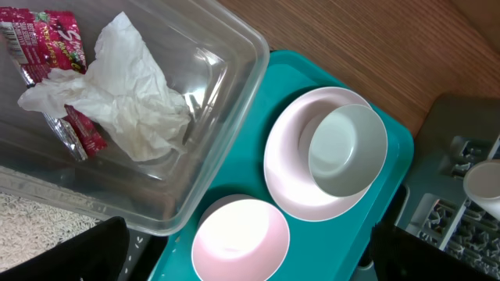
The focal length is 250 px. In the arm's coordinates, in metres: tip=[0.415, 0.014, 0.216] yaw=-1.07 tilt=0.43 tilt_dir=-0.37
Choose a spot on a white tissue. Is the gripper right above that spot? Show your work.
White tissue: at (122, 94)
Going straight down, the gripper lands at: (188, 137)
Gap right in the picture ≈ -0.063 m
Gap up in the picture ≈ 0.049 m
Picture right, in the arm's axes = (cos(yaw), sin(yaw)) = (cos(-1.07), sin(-1.07)) = (0.480, -0.877)
Picture up, in the arm's axes = (-sin(yaw), cos(yaw)) = (0.877, 0.480)
Move = gap right · picture right + gap up · picture up = -0.063 · (0.480, -0.877) + 0.049 · (0.877, 0.480) = (0.013, 0.079) m
Goal = tip + move = (0.415, 0.014) + (0.013, 0.079) = (0.428, 0.093) m
Distance to move = √(0.013² + 0.079²) = 0.080 m
Lined up (within 0.02 m)? 0.080 ≥ 0.02, so no
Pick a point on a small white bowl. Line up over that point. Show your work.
Small white bowl: at (348, 148)
Going straight down, the gripper lands at: (188, 137)
Gap right in the picture ≈ 0.227 m
Gap up in the picture ≈ -0.027 m
Picture right, in the arm's axes = (cos(yaw), sin(yaw)) = (cos(-1.07), sin(-1.07)) = (0.480, -0.877)
Picture up, in the arm's axes = (-sin(yaw), cos(yaw)) = (0.877, 0.480)
Move = gap right · picture right + gap up · picture up = 0.227 · (0.480, -0.877) + (-0.027) · (0.877, 0.480) = (0.085, -0.212) m
Goal = tip + move = (0.415, 0.014) + (0.085, -0.212) = (0.500, -0.198) m
Distance to move = √(0.085² + (-0.212)²) = 0.228 m
Already lined up (within 0.02 m)? 0.228 ≥ 0.02, so no
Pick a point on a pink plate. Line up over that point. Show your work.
Pink plate: at (299, 197)
Going straight down, the gripper lands at: (188, 137)
Gap right in the picture ≈ 0.150 m
Gap up in the picture ≈ -0.093 m
Picture right, in the arm's axes = (cos(yaw), sin(yaw)) = (cos(-1.07), sin(-1.07)) = (0.480, -0.877)
Picture up, in the arm's axes = (-sin(yaw), cos(yaw)) = (0.877, 0.480)
Move = gap right · picture right + gap up · picture up = 0.150 · (0.480, -0.877) + (-0.093) · (0.877, 0.480) = (-0.010, -0.176) m
Goal = tip + move = (0.415, 0.014) + (-0.010, -0.176) = (0.405, -0.162) m
Distance to move = √((-0.010)² + (-0.176)²) = 0.176 m
Already lined up (within 0.02 m)? 0.176 ≥ 0.02, so no
